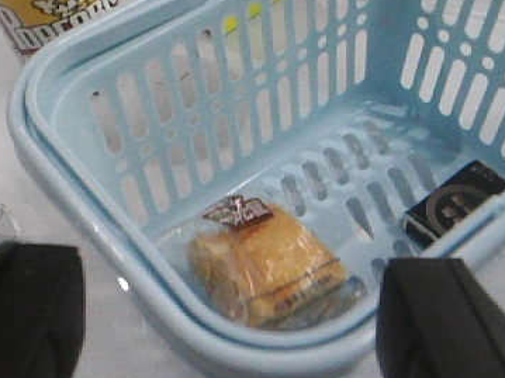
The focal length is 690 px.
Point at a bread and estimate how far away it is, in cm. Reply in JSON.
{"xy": [262, 269], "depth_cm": 40.9}
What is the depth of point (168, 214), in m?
0.491
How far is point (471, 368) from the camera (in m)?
0.083
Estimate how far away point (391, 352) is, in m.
0.103
